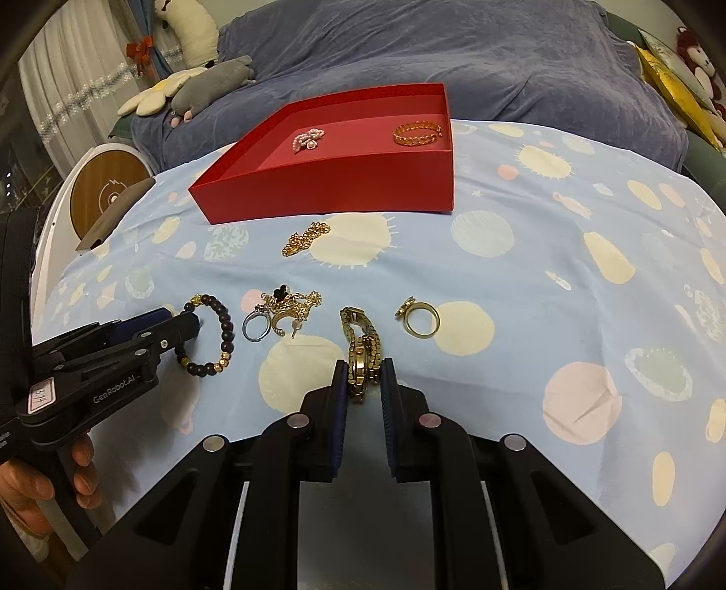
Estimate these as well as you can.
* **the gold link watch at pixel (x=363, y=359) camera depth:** 13.3 centimetres.
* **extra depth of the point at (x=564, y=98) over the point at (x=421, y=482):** 36.9 centimetres.
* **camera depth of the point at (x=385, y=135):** 29.8 centimetres.
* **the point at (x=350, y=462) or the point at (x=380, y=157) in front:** The point at (x=350, y=462).
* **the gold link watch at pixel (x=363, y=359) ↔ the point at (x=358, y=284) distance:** 5.4 centimetres.
